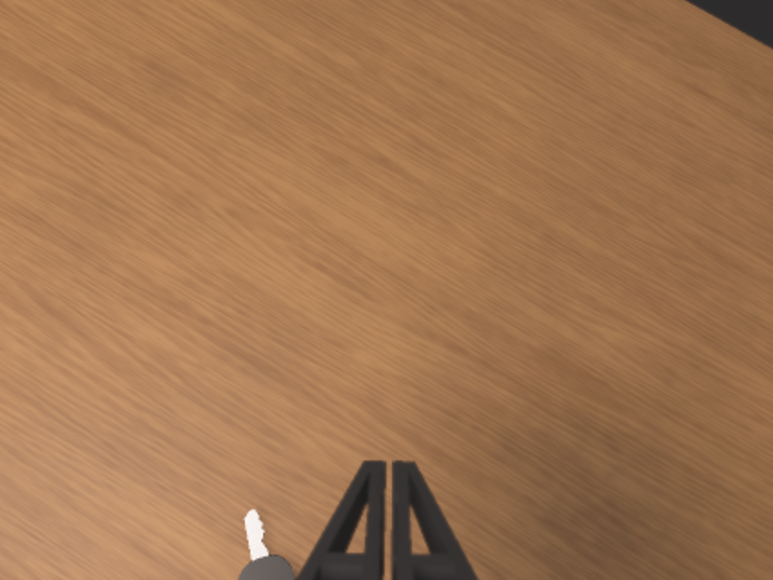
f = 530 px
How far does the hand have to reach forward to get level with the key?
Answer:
Around 104 millimetres
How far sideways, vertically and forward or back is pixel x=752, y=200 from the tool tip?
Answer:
Right by 247 millimetres, up by 24 millimetres, forward by 276 millimetres
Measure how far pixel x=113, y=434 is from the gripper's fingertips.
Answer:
Around 199 millimetres
